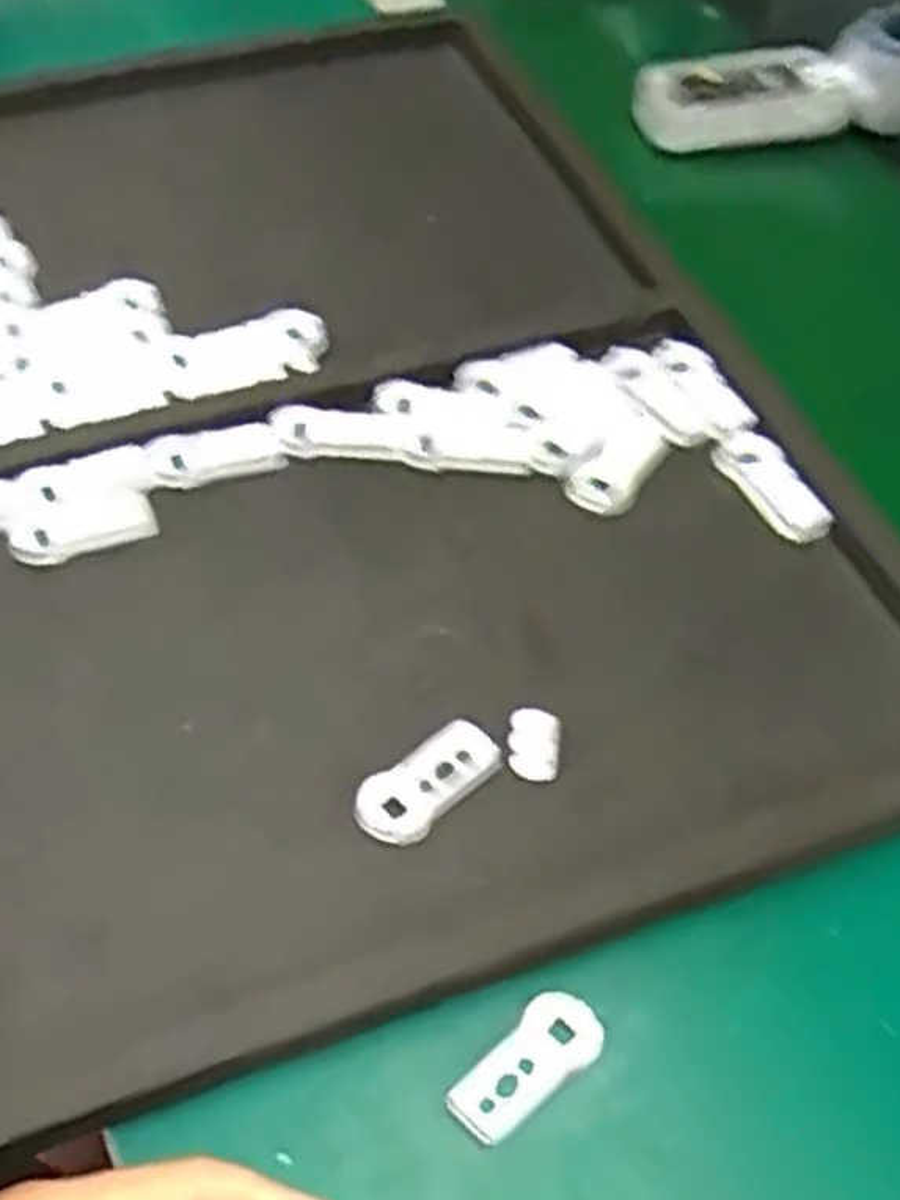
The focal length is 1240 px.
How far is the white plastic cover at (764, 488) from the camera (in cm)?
54.4
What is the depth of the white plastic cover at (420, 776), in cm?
45.7
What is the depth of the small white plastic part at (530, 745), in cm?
46.5
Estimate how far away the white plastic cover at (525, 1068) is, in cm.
41.5
